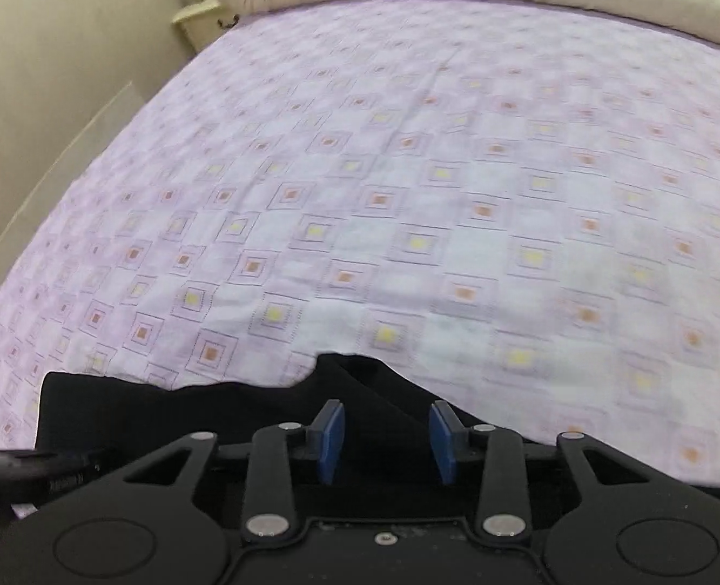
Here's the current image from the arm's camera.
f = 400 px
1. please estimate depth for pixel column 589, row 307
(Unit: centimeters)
18.2 cm
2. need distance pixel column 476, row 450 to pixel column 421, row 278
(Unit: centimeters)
13.5 cm
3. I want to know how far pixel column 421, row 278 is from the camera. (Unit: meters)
0.215 m
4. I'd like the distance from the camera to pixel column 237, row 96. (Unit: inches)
16.0 in
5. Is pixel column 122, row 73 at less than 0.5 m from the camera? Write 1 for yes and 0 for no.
0
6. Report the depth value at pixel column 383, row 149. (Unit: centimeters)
28.1 cm
